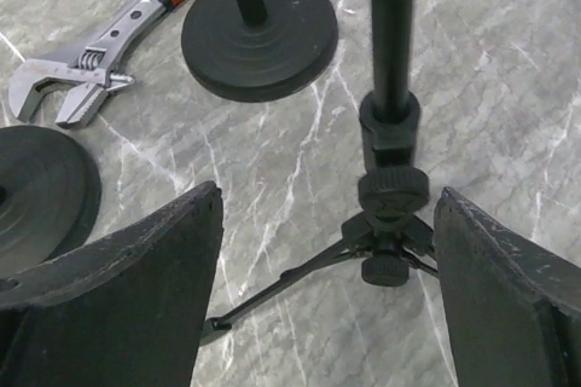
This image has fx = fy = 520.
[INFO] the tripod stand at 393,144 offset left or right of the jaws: right: 0.7 inches
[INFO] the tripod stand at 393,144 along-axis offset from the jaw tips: 0.6 inches
